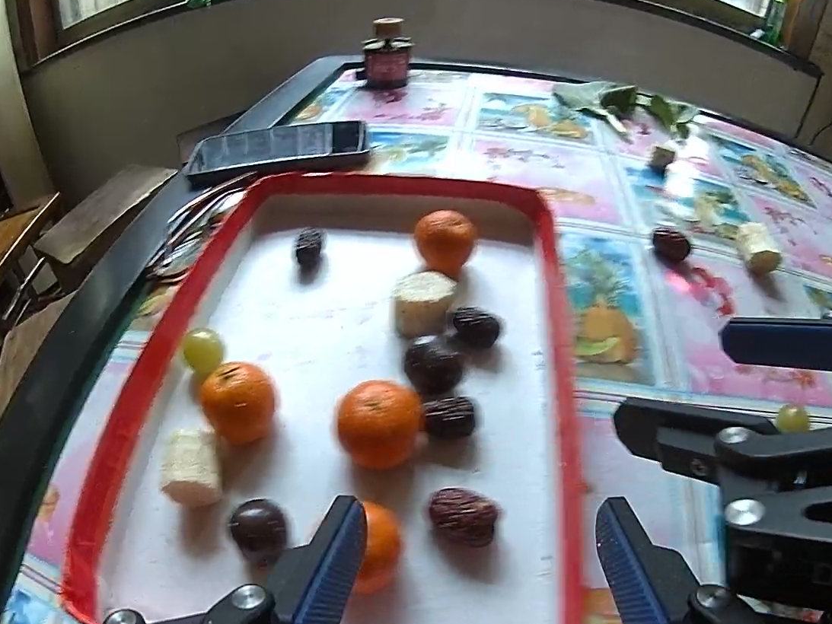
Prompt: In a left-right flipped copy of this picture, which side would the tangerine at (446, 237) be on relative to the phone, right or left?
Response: left

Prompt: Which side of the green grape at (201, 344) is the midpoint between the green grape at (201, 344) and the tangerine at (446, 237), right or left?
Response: right

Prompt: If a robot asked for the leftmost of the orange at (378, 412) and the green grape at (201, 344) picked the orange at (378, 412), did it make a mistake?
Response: yes

